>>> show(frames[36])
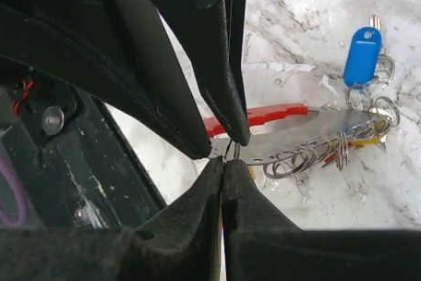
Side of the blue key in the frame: right.
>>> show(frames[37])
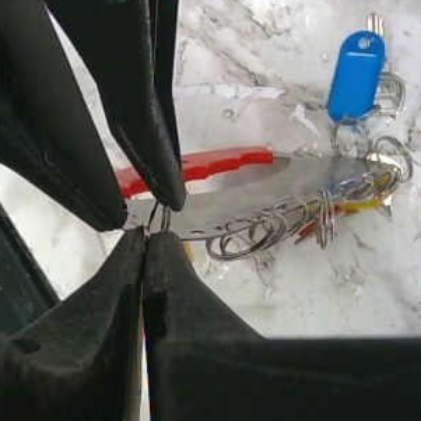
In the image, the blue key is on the right.
